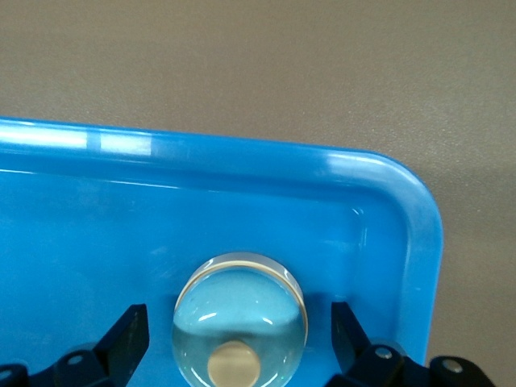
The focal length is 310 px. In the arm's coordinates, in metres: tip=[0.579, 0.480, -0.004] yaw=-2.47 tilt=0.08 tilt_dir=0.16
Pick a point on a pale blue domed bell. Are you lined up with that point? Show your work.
Pale blue domed bell: at (240, 322)
Where the gripper would land: (239, 308)
Gap right in the image ≈ 0.006 m
Gap up in the image ≈ 0.012 m (as if seen from straight overhead; perspective puts the point's pixel below the landing spot)
Image right, in the arm's axes = (cos(yaw), sin(yaw)) = (cos(-2.47), sin(-2.47)) = (-0.783, -0.622)
Image up, in the arm's axes = (-sin(yaw), cos(yaw)) = (0.622, -0.783)
Move = gap right × image right + gap up × image up = 0.006 × (-0.783, -0.622) + 0.012 × (0.622, -0.783) = (0.003, -0.013) m
Target = tip + move = (0.579, 0.480) + (0.003, -0.013) = (0.582, 0.467) m
Length of the move = √(0.003² + (-0.013)²) = 0.013 m
Lined up (within 0.02 m)? 0.013 < 0.02, so yes
